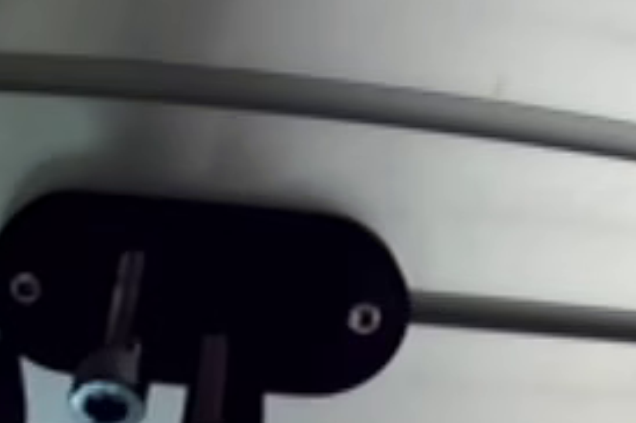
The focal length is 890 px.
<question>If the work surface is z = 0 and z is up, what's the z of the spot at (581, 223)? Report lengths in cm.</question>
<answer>It's 0.0 cm up.</answer>
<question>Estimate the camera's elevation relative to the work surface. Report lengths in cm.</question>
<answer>The camera is at 20.7 cm.</answer>
